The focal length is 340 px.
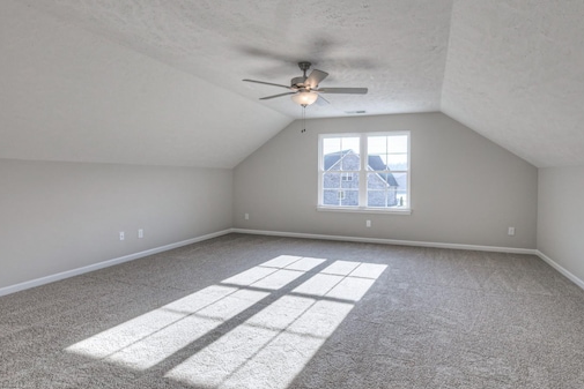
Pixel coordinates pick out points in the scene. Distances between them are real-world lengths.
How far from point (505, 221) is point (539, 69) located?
3570 mm

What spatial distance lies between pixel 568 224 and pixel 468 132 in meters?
2.00

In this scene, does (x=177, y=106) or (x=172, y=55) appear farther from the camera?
(x=177, y=106)

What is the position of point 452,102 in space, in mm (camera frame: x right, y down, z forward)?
(2116, -1217, 4259)

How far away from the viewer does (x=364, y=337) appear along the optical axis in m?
2.59

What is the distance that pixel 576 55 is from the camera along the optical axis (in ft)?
5.69

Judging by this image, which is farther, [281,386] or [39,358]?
[39,358]

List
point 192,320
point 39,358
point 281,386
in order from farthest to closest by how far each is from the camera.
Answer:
point 192,320, point 39,358, point 281,386

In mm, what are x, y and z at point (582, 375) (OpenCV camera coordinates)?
(1783, 1114, 1981)

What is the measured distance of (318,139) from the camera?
6249 millimetres

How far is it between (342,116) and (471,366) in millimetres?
4539

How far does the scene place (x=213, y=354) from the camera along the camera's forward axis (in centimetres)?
241

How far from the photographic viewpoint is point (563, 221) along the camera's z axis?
3.91 meters

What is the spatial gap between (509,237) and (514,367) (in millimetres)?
3553

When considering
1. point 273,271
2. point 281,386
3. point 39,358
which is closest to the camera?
point 281,386

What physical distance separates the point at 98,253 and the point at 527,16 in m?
4.96

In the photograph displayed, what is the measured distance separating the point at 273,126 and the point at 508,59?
4.33m

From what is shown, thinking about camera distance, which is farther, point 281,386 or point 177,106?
point 177,106

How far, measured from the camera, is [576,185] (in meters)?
3.56

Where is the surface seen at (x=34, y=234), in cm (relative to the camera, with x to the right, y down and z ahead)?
(-270, 42, 389)

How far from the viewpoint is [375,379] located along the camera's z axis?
2.07 meters

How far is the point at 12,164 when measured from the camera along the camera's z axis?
3689mm

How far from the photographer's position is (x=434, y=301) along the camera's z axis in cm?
324
